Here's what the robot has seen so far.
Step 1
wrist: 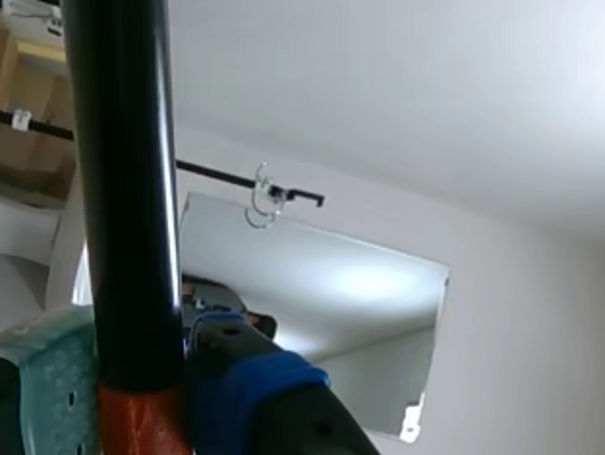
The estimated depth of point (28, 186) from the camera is two hundred twenty-five centimetres.
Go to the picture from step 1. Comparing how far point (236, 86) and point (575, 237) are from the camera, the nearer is point (236, 86).
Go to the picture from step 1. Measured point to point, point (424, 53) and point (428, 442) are one hundred twenty-five centimetres apart.
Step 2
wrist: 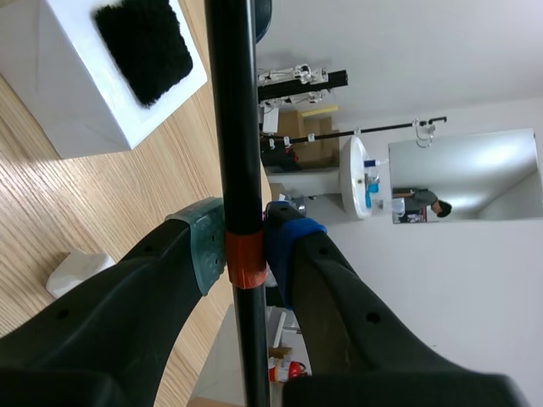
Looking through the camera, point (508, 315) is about two hundred four centimetres away.
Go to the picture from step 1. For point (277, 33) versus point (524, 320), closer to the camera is point (277, 33).
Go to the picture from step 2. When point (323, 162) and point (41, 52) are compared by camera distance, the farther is point (323, 162).
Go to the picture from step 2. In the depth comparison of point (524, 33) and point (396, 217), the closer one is point (524, 33).
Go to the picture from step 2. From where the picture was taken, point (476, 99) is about two hundred twenty-two centimetres away.
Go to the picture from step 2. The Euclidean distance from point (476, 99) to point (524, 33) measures sixty-three centimetres.
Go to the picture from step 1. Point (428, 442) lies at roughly two hundred forty-five centimetres from the camera.
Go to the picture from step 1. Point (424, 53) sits one hundred eighty-eight centimetres from the camera.
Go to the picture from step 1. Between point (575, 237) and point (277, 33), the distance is one hundred thirty-three centimetres.
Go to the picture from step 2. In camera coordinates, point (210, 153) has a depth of fifty-two centimetres.
